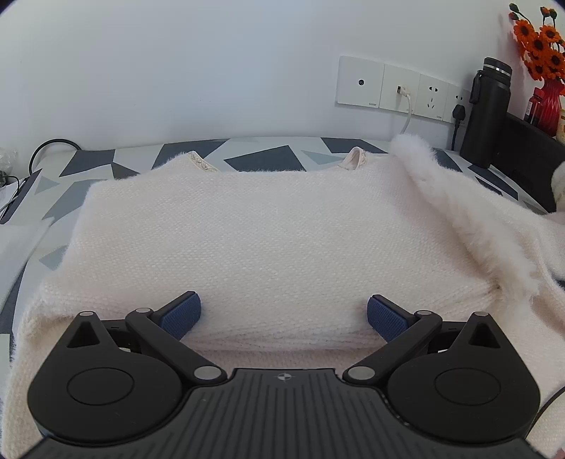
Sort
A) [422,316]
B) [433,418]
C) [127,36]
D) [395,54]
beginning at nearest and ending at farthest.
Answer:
[433,418] < [422,316] < [127,36] < [395,54]

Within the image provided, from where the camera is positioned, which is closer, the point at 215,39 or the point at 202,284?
the point at 202,284

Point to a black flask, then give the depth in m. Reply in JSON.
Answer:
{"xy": [489, 113], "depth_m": 0.366}

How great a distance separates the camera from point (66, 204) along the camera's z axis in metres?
0.243

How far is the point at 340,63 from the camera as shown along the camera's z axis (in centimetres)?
36.6

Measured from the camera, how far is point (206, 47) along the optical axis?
12.48 inches

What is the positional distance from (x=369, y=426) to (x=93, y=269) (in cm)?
17.5

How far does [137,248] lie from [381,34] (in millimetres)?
482

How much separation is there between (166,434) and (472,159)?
0.619m

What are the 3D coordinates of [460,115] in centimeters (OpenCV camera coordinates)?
(38.3, -25.7, 43.2)

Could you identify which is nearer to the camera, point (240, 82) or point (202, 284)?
point (202, 284)

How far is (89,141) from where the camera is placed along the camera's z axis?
1.165 feet

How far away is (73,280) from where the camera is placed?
128 mm

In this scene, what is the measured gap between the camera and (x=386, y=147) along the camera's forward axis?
427mm

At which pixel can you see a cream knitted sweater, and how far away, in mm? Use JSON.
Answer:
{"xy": [254, 233], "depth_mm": 186}

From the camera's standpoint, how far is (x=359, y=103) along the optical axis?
1.360 feet

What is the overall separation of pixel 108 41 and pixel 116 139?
0.592 ft

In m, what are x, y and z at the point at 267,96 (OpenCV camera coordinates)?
(-0.026, -0.223, 0.386)

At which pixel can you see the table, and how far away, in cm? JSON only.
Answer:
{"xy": [254, 155], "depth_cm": 35.3}

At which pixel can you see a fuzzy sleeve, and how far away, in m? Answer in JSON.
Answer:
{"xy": [470, 226], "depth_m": 0.155}

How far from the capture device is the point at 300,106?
1.325 feet
